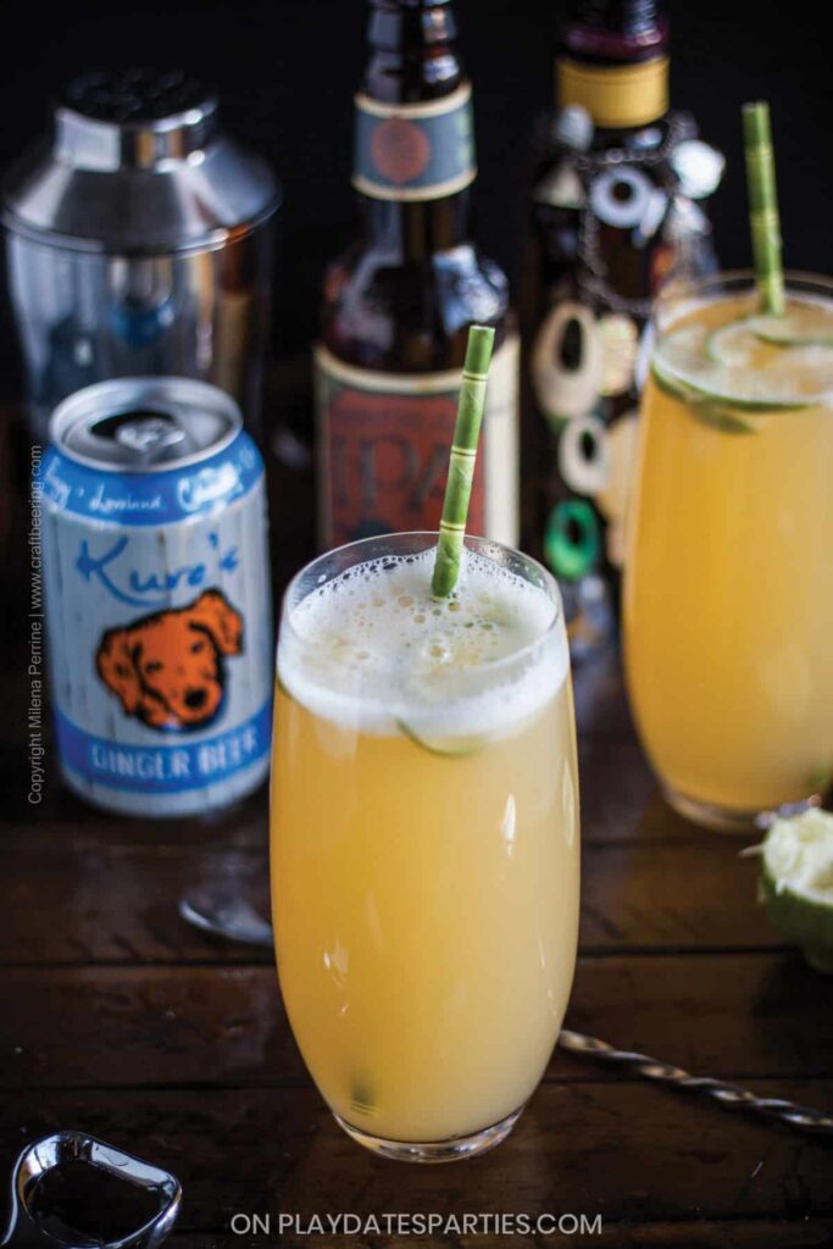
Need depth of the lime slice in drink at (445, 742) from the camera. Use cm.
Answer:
66.2 centimeters.
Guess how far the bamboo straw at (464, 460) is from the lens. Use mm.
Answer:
671 millimeters.
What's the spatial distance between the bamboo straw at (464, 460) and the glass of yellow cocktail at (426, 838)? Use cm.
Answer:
9.5 centimeters.
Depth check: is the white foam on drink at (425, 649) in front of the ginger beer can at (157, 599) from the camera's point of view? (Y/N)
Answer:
Y.
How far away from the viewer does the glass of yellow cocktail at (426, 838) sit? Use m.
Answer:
0.669 meters.
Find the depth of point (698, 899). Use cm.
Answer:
82.3 centimeters.
